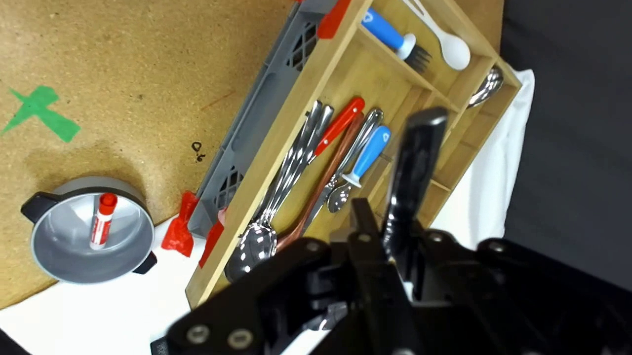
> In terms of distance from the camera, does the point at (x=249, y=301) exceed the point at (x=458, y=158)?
No
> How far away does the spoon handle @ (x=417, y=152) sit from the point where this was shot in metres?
About 0.104 m
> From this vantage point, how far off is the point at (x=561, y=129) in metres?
About 0.643 m
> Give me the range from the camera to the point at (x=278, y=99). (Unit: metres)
About 0.445 m
